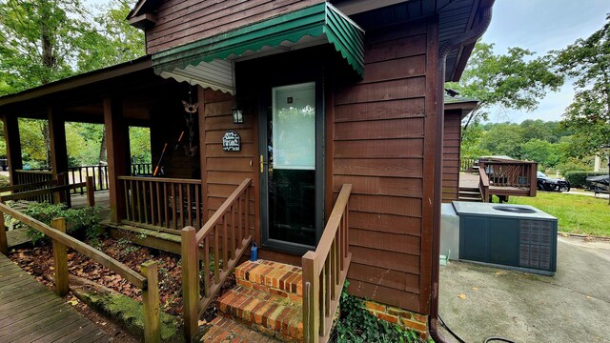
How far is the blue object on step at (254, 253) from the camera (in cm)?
298.2
